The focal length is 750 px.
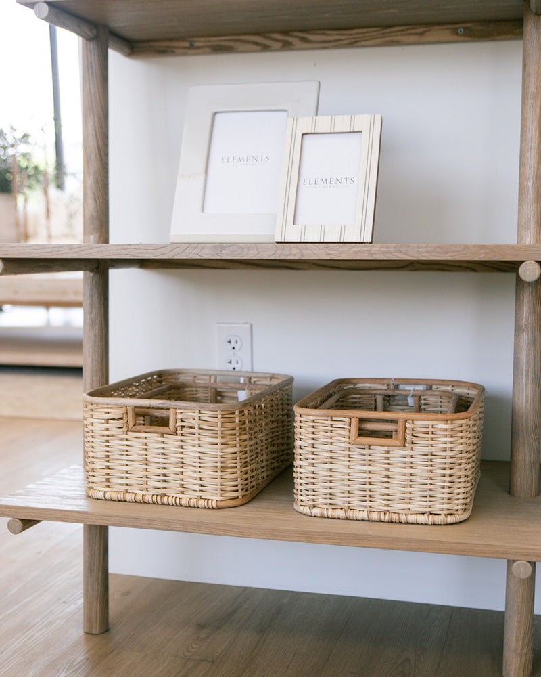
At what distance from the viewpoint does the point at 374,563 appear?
4.64 ft

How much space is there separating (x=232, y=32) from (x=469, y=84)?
426 mm

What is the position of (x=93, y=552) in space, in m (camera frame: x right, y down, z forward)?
(-0.31, 0.38, 1.31)

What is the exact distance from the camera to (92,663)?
1204mm

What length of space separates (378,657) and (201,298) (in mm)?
716

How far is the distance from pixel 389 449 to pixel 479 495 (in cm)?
23

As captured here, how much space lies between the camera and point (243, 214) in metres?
1.20

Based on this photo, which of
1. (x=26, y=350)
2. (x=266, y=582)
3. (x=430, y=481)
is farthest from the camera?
(x=26, y=350)

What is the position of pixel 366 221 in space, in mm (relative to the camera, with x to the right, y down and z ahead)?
(136, -166, 1060)

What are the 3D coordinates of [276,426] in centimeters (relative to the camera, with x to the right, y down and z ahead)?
(1, 15, 124)

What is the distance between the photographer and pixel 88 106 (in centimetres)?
127

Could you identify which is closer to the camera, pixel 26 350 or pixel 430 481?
pixel 430 481

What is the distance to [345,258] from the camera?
970 millimetres

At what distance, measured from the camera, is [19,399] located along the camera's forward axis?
322 centimetres

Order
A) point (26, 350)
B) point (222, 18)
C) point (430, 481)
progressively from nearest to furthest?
point (430, 481) → point (222, 18) → point (26, 350)

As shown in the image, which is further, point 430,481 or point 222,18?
point 222,18

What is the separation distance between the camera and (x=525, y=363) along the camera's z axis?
1.10 m

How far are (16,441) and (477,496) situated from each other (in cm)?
203

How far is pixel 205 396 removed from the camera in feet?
4.52

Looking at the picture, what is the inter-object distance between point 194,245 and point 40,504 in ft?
1.48

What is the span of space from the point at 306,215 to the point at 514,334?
0.36 m

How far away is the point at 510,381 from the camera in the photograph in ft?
4.35

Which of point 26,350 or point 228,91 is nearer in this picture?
point 228,91
